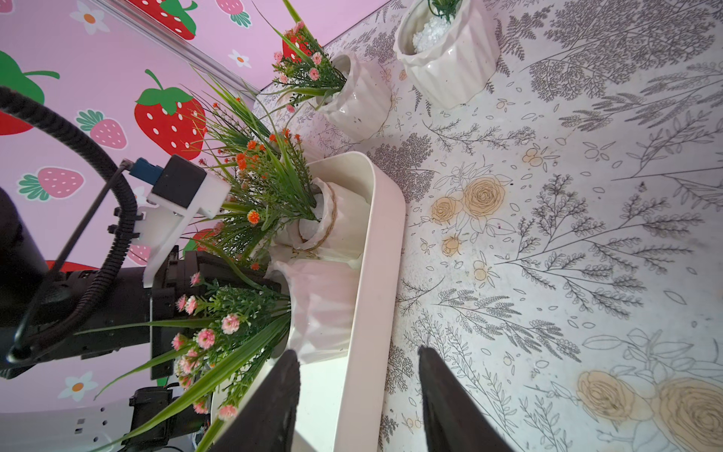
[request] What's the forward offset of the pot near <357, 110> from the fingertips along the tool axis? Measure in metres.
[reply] Along where the gripper points, the separation between its tips and the pot near <357, 110> is 0.311 metres.
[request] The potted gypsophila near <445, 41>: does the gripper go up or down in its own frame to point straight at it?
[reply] In gripper coordinates, pointing straight at the potted gypsophila near <445, 41> requires the gripper to move up.
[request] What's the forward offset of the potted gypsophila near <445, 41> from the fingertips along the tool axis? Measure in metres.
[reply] Along where the gripper points, the separation between its tips and the potted gypsophila near <445, 41> is 0.218 metres.
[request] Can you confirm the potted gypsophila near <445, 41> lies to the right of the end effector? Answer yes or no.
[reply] yes
